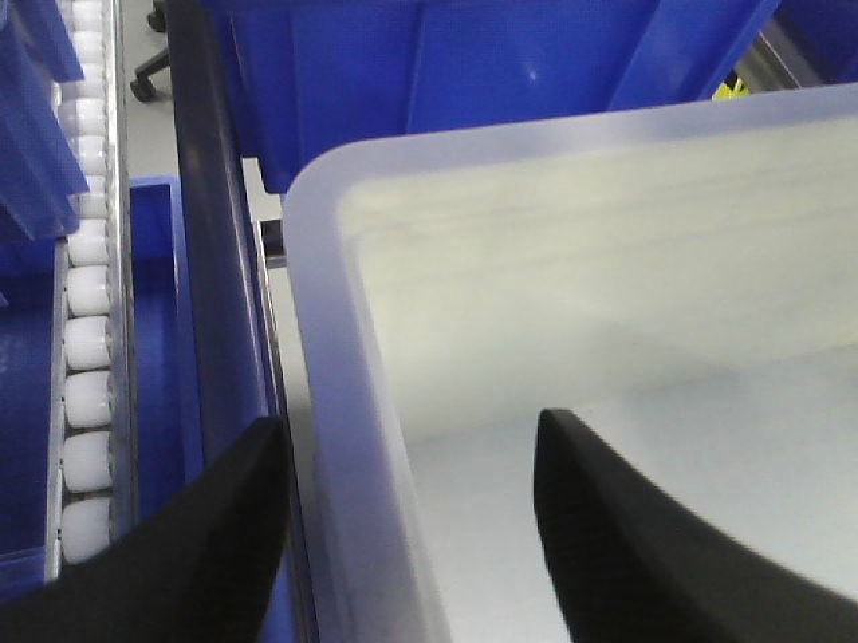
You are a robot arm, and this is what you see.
In the wrist camera, up or down from the end effector centerline, how far is the blue bin at pixel column 323, row 74? Measure in cm. Use signs: + is down. -5
My fingers vs the blue bin at pixel column 323, row 74: how far apart, left to right? Measure in cm. Positive means right. -4
How far ahead of the fingertips is the blue bin at pixel column 323, row 74, measured along the gripper's pointing direction? Measure in cm. 28
